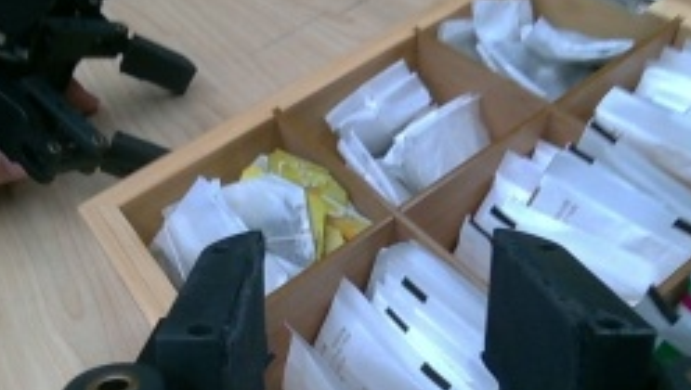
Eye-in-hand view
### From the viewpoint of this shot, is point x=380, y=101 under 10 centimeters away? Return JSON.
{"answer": false}

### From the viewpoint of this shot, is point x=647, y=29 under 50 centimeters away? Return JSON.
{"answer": true}

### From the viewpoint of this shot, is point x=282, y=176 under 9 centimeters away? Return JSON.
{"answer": false}

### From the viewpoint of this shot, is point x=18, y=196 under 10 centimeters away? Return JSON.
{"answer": false}

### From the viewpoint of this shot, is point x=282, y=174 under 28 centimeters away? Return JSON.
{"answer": true}

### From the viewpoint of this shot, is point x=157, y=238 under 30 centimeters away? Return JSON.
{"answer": true}

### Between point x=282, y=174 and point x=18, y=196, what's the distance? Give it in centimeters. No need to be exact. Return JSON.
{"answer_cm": 20}

